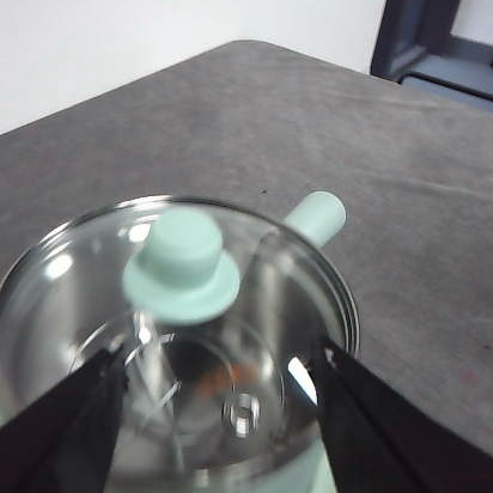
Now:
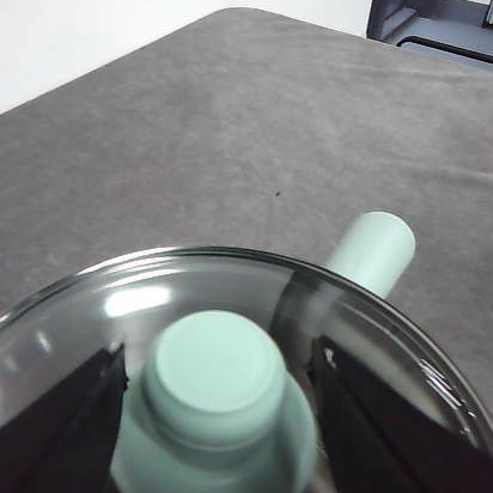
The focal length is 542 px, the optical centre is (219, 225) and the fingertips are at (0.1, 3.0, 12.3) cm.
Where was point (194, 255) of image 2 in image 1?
[185, 202]
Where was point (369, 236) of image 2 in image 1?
[310, 206]
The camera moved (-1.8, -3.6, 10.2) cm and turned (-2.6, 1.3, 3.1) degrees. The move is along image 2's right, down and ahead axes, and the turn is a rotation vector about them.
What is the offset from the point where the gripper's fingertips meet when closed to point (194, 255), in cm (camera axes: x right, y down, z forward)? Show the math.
Same point in image 1: (185, 202)
Lens distortion: small
Without the rotation = (185, 202) rotated by (2.6, -1.3, -3.1) degrees = (171, 179)
Shift in y = 179 − 255 = -76 px
Pixels from centre = 179 − 225 = -46 px
Depth = (focal length × move down − pixels from centre × move ahead) / shift = (542 × (-3.6) − (-46) × 10.2) / (-76) = (-1951.2 − (-469.2)) / (-76) = -1482 / (-76) = 19.5 cm
Right of the camera = (x − centre x) × depth / focal length = (194 − 219) × 19.5 / 542 = -0.9 cm
Down from the camera = (y − centre y) × depth / focal length = (255 − 225) × 19.5 / 542 = 1.1 cm
From the fingertips = (right, down, depth) − fingertips = (-0.9, 1.1, 19.5) − (0.1, 3.0, 12.3) = (-1.0, -1.9, 7.2) cm
Would closing now pinch that exact spot? no
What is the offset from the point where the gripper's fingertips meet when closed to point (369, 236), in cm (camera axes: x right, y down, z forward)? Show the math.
Same point in image 1: (310, 206)
Lens distortion: small
Without the rotation = (310, 206) rotated by (2.6, -1.3, -3.1) degrees = (296, 177)
Shift in x = 296 − 369 = -73 px
Pixels from centre = 296 − 219 = 77 px
Depth = (focal length × move right − pixels from centre × move ahead) / shift = (542 × (-1.8) − 77 × 10.2) / (-73) = (-975.6 − 785.4) / (-73) = -1761 / (-73) = 24.1 cm
Right of the camera = (x − centre x) × depth / focal length = (369 − 219) × 24.1 / 542 = 6.7 cm
Down from the camera = (y − centre y) × depth / focal length = (236 − 225) × 24.1 / 542 = 0.5 cm
From the fingertips = (right, down, depth) − fingertips = (6.7, 0.5, 24.1) − (0.1, 3.0, 12.3) = (6.6, -2.5, 11.8) cm
Would closing now pinch that exact spot? no
